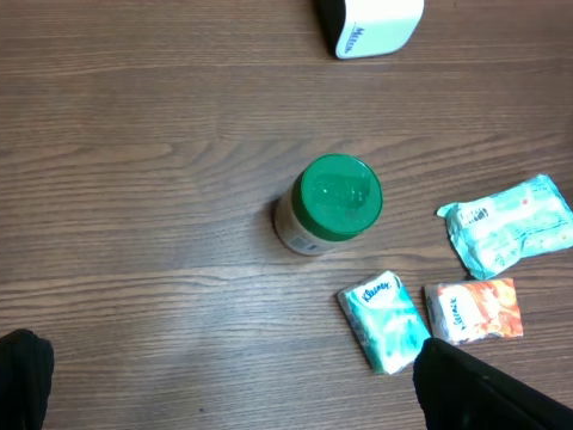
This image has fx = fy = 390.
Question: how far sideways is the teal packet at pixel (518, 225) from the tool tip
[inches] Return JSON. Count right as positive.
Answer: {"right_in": 10.9}

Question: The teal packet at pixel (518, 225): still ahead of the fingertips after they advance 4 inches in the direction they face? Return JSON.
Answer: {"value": true}

